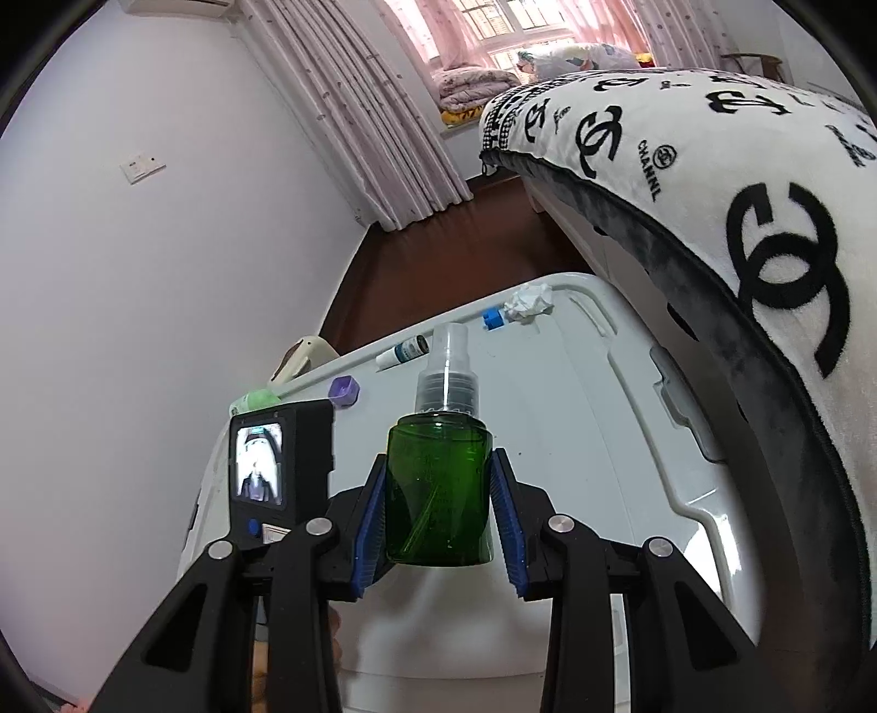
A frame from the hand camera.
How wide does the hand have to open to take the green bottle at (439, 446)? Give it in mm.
Maybe 36 millimetres.

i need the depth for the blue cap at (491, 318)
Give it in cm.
35.8 centimetres.

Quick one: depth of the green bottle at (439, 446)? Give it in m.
Estimated at 0.106 metres.

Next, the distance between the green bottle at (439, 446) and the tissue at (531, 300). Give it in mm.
roughly 272 millimetres

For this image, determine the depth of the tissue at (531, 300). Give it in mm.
339 millimetres.

